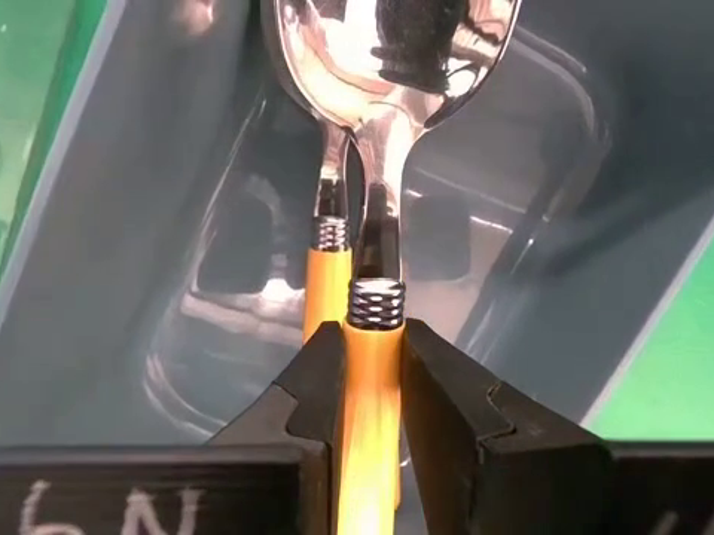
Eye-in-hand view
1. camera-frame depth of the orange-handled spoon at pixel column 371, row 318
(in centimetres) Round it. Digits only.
10
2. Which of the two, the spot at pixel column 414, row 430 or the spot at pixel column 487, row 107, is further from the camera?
spot at pixel column 487, row 107
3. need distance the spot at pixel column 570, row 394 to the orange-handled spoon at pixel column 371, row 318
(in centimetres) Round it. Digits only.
8
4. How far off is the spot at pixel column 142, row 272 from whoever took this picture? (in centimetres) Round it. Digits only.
15
